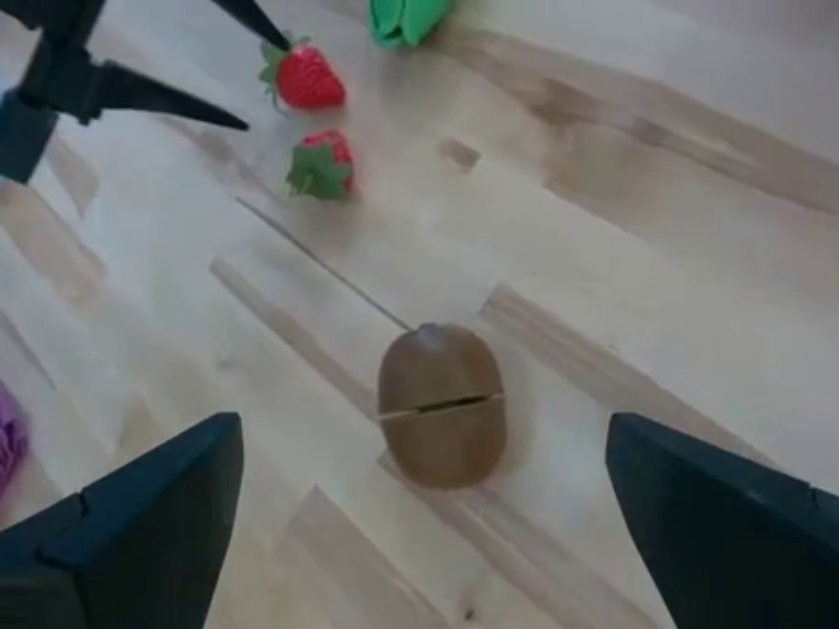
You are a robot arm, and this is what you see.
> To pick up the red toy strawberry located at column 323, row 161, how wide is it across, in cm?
2.9 cm
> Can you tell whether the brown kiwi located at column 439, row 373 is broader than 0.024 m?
yes
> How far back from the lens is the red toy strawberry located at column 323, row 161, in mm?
292 mm
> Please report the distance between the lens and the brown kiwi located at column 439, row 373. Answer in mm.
230 mm
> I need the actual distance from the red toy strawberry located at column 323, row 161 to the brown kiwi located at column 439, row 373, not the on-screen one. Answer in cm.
12.6 cm
